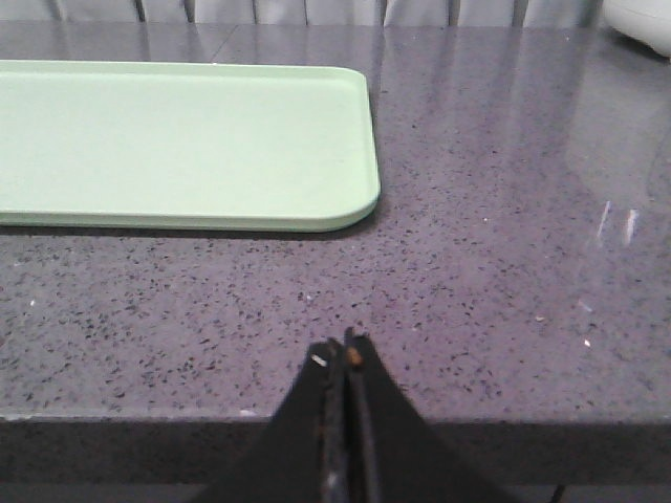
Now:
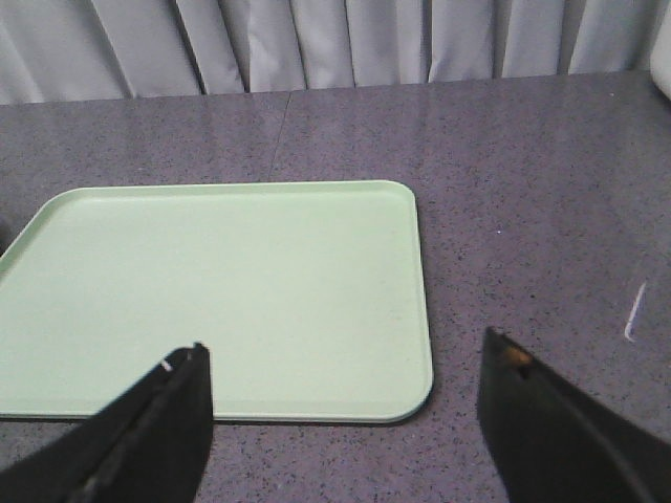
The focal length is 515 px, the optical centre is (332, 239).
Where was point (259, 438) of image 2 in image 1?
[153, 247]
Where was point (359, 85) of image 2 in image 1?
[311, 23]
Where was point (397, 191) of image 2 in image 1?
[349, 76]
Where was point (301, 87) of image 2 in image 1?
[250, 22]
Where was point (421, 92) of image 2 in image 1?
[377, 30]
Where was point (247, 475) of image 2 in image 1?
[131, 276]
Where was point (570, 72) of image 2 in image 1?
[525, 25]
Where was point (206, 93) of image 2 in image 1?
[145, 20]
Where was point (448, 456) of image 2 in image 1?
[395, 262]
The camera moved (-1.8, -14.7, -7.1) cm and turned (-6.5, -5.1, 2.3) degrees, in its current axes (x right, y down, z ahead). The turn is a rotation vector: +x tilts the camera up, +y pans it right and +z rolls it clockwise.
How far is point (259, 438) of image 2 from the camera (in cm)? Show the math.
Match in image 1: (153, 247)
Lens distortion: small
Corrected for the turn = (153, 247) rotated by (6.5, 5.1, -2.3) degrees = (202, 195)
Parallax in y = 195 − 438 = -243 px
Pixels from centre = 195 − 239 = -44 px
Depth = (focal length × move down − pixels from centre × move ahead) / parallax = (515 × (-14.7) − (-44) × (-7.1)) / (-243) = (-7570.5 − 312.4) / (-243) = -7882.9 / (-243) = 32.4 cm
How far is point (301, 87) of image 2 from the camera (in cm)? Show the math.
Match in image 1: (250, 22)
Lens distortion: small
Corrected for the turn = (250, 22) rotated by (6.5, 5.1, -2.3) degrees = (283, -45)
Parallax in y = -45 − 87 = -132 px
Pixels from centre = -45 − 239 = -284 px
Depth = (focal length × move down − pixels from centre × move ahead) / parallax = (515 × (-14.7) − (-284) × (-7.1)) / (-132) = (-7570.5 − 2016.4) / (-132) = -9586.9 / (-132) = 72.6 cm
